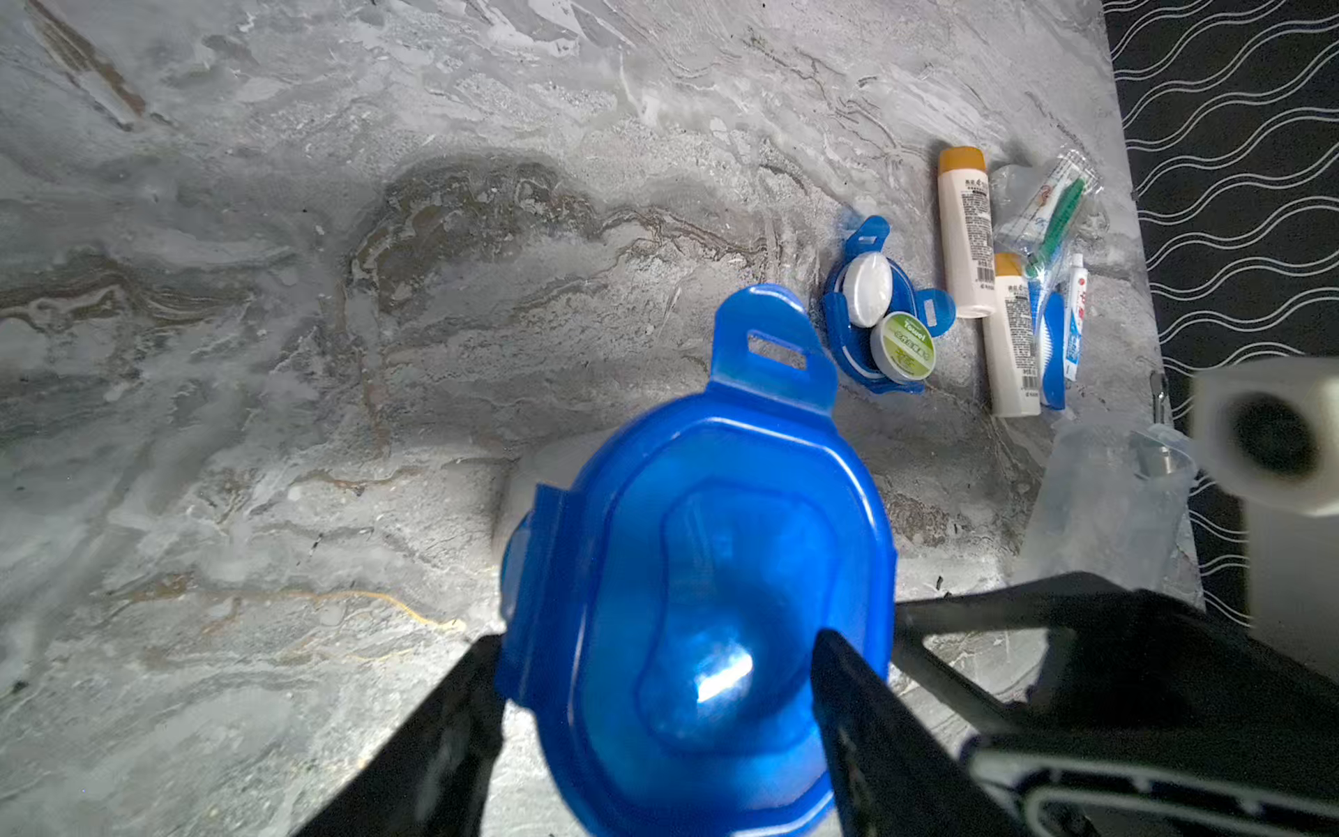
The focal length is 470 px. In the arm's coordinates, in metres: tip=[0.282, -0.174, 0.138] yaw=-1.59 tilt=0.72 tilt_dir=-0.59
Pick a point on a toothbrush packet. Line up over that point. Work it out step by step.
Toothbrush packet: at (1050, 210)
Going straight down, the gripper lands at: (659, 661)
Error right in the picture ≈ 0.378 m
Error up in the picture ≈ 0.212 m
Picture right, in the arm's axes = (cos(yaw), sin(yaw)) = (cos(-1.59), sin(-1.59)) = (-0.019, -1.000)
Picture up, in the arm's axes = (-sin(yaw), cos(yaw)) = (1.000, -0.019)
Move = error right × picture right + error up × picture up = 0.378 × (-0.019, -1.000) + 0.212 × (1.000, -0.019) = (0.205, -0.382) m
New position = tip + move = (0.282, -0.174) + (0.205, -0.382) = (0.487, -0.556) m
Distance to move = √(0.205² + (-0.382)²) = 0.434 m
Lined up to begin with (within 0.02 m)? 0.434 ≥ 0.02, so no
